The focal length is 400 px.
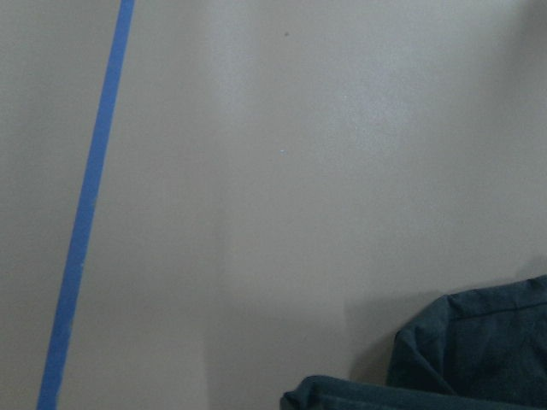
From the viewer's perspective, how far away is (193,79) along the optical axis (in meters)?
0.283

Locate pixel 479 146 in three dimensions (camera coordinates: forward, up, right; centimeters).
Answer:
(29.7, 4.6, 15.4)

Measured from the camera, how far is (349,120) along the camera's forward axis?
0.289m

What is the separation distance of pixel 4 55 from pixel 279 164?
20.2cm

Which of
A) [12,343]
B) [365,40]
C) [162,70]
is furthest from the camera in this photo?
[365,40]

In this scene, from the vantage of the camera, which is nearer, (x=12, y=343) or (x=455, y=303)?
(x=12, y=343)

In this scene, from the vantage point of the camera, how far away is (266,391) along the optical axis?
0.724ft

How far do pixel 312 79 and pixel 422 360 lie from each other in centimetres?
20.4

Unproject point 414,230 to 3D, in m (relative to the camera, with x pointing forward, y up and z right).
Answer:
(0.266, -0.015, 0.094)

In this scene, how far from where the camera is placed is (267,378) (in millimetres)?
223

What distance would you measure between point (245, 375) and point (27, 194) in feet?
0.553

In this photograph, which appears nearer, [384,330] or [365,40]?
[384,330]

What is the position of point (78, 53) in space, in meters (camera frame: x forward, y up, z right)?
(0.277, 0.108, -0.137)

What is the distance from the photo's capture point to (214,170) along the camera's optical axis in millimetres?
261

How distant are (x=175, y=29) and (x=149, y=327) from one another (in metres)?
0.212

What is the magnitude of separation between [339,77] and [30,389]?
27.9 centimetres

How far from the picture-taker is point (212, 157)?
26.4 centimetres

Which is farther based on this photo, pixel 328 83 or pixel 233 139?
pixel 328 83

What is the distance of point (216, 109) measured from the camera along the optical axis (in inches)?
10.91

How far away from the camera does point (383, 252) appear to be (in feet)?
0.847

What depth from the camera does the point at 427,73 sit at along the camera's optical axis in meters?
0.315

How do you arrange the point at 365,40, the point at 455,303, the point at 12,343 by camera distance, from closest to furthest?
the point at 12,343 → the point at 455,303 → the point at 365,40

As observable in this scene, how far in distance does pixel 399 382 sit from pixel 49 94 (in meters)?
0.284
